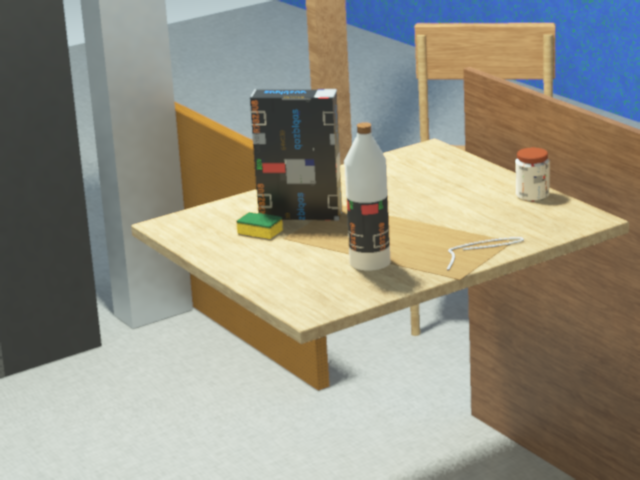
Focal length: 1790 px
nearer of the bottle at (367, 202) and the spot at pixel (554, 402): The bottle at (367, 202).
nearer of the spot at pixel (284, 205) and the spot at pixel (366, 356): The spot at pixel (284, 205).
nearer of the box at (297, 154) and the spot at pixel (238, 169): The box at (297, 154).
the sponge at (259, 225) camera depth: 13 feet.
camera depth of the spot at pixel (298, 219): 13 feet.
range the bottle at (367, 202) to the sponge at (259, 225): 1 foot.
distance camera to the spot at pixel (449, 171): 14 feet.
